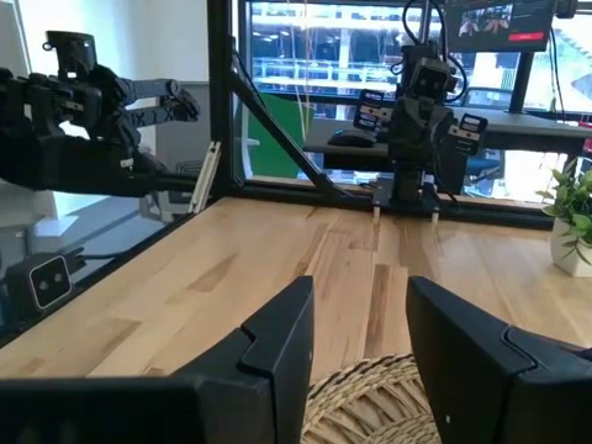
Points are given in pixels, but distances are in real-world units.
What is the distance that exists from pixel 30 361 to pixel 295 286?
35.3 centimetres

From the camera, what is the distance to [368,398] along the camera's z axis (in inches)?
12.33

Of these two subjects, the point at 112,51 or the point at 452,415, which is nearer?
the point at 452,415

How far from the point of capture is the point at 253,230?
648mm

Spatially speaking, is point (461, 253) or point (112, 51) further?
point (112, 51)

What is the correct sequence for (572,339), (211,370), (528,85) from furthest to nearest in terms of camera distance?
(528,85) > (572,339) > (211,370)

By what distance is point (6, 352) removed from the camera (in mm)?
364

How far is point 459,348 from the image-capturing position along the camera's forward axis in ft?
0.24

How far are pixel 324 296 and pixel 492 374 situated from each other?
41.0cm

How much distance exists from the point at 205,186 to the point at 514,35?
0.90 metres

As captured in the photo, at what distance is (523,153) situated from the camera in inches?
44.30

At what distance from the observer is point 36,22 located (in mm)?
2384

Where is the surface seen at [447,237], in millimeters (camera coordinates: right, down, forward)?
(253, 26, 649)

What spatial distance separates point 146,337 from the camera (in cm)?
38.7

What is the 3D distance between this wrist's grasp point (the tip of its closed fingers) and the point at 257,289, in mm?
379

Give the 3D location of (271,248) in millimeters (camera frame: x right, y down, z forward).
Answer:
(-33, 38, 584)

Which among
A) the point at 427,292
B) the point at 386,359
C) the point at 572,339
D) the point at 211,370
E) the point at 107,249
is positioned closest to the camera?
the point at 211,370

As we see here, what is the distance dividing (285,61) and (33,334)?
10.590ft

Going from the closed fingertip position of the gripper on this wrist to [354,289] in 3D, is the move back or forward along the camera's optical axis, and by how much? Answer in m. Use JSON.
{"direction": "forward", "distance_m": 0.375}

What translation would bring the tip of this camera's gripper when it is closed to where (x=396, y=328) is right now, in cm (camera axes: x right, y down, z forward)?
(8.5, 9.2, 30.0)

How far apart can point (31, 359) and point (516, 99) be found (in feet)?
5.11

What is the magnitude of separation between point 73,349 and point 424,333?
0.37m

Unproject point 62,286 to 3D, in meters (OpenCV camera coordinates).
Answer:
(-0.240, 0.067, 0.433)

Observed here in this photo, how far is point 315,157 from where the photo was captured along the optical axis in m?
1.05

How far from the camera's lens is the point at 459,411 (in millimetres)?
73

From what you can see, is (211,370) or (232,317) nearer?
(211,370)

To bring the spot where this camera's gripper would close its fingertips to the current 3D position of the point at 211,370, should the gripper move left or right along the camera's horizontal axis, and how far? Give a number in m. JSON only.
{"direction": "left", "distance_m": 0.032}
